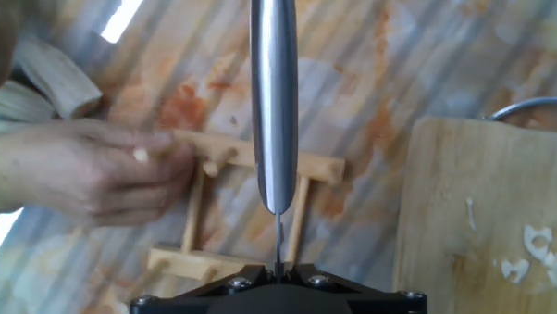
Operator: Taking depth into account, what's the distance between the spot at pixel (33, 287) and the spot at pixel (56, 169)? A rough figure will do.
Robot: approximately 7 in
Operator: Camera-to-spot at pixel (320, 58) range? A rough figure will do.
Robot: approximately 14 in
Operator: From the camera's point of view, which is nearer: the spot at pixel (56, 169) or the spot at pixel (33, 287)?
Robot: the spot at pixel (56, 169)
